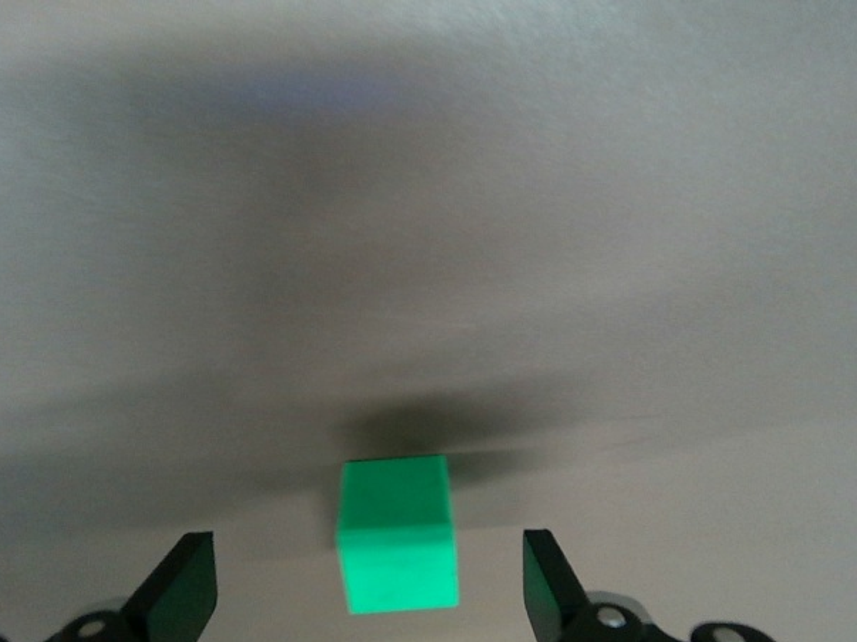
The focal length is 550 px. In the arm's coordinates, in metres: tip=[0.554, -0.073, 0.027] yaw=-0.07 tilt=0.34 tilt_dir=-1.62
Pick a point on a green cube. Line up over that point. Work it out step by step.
Green cube: at (394, 533)
Spot straight below the gripper: (370, 530)
Error right in the picture ≈ 0.008 m
Error up in the picture ≈ 0.001 m
Picture right, in the arm's axes = (cos(yaw), sin(yaw)) = (cos(-0.07), sin(-0.07)) = (0.998, -0.070)
Picture up, in the arm's axes = (-sin(yaw), cos(yaw)) = (0.070, 0.998)
Move = error right * picture right + error up * picture up = 0.008 * (0.998, -0.070) + 0.001 * (0.070, 0.998) = (0.008, 0.000) m
New position = tip + move = (0.554, -0.073) + (0.008, 0.000) = (0.562, -0.073) m
Length of the move = sqrt(0.008^2 + 0.000^2) = 0.008 m
Lined up before the move (within 0.02 m)? 0.008 < 0.02, so yes
